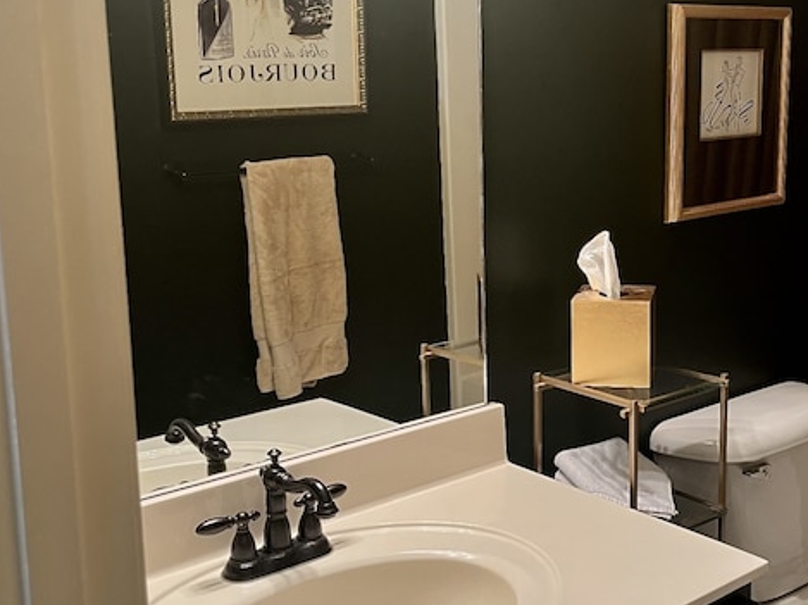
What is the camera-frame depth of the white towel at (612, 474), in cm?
208.0
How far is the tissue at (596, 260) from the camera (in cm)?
198.6
